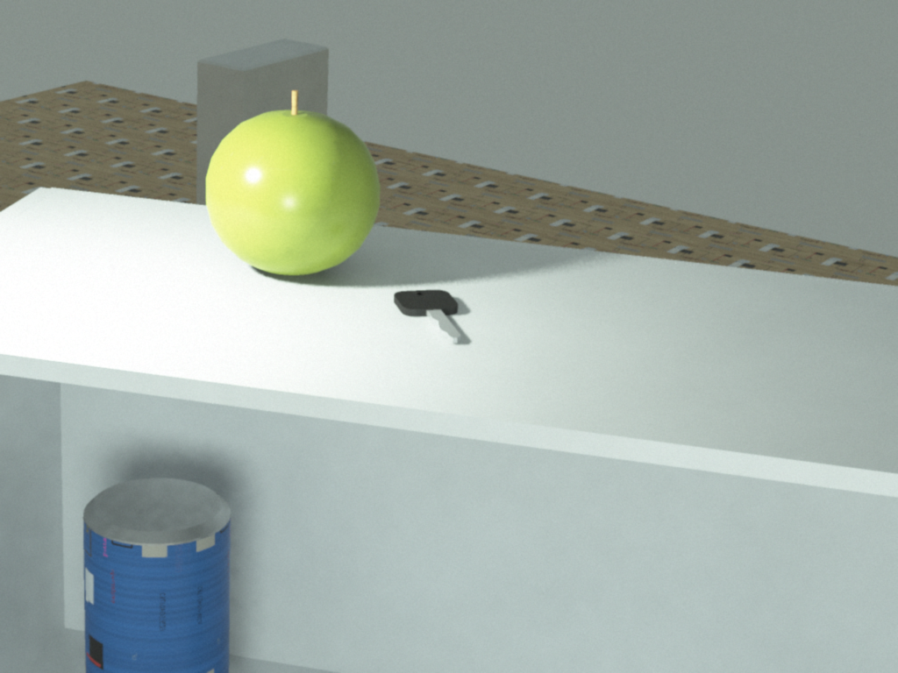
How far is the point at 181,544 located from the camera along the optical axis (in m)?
0.934

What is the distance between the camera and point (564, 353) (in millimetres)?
842

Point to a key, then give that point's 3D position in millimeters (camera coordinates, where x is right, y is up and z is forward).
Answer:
(430, 308), at (-8, 12, 876)

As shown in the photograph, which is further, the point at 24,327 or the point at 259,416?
the point at 259,416

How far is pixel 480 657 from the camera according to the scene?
104.8cm

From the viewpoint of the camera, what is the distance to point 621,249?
562.5cm

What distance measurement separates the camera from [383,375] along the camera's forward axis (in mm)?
810

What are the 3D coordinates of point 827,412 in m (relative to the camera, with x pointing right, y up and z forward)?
(0.141, -0.028, 0.795)

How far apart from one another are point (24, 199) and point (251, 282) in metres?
0.157

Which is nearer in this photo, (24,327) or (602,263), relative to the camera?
(24,327)

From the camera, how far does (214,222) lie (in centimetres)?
90.3

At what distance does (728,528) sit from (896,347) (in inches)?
6.40

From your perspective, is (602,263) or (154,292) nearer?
(154,292)

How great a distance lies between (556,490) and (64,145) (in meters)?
5.509

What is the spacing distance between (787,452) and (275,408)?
0.189 m

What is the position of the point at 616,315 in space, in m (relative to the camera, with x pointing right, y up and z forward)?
(0.070, 0.009, 0.887)

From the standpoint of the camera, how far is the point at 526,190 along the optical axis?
6112mm

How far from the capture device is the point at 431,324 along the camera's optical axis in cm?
86.6
